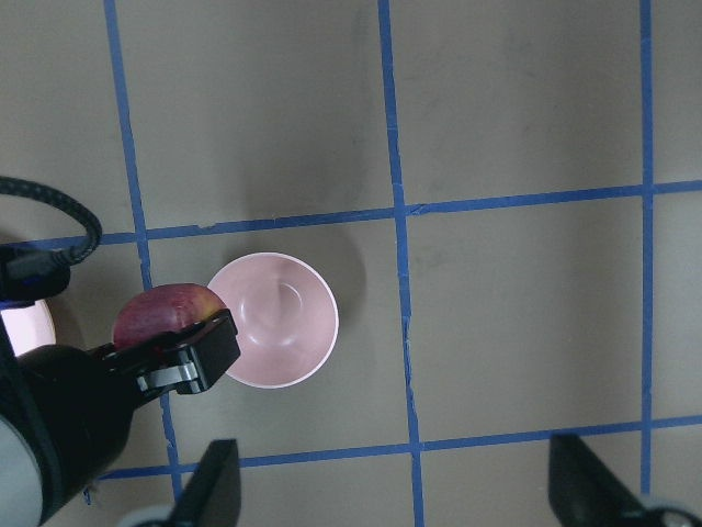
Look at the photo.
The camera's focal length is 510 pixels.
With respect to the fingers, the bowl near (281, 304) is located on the left.
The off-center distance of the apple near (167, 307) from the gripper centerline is 0.122 metres left.
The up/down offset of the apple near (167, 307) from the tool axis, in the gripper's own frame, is 0.018 metres up.
